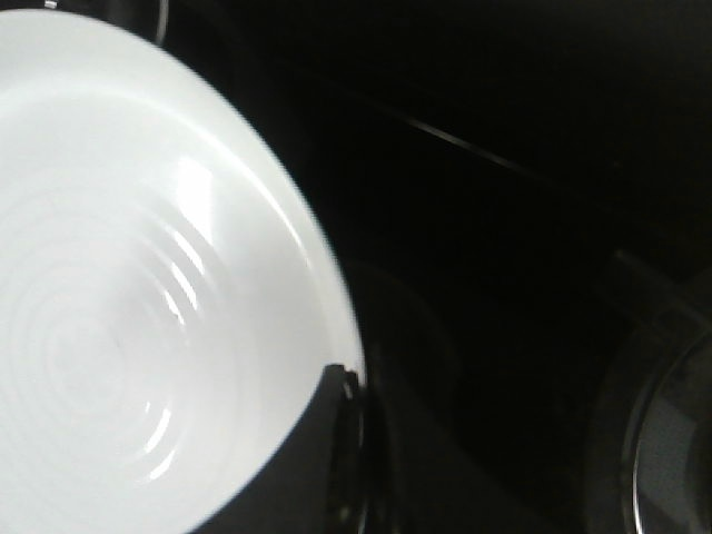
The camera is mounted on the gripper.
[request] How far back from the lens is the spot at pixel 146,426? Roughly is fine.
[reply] 14 cm
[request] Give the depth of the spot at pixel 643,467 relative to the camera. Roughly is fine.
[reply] 18 cm
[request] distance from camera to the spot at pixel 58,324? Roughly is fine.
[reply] 14 cm
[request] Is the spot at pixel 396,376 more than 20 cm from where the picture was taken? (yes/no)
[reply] no
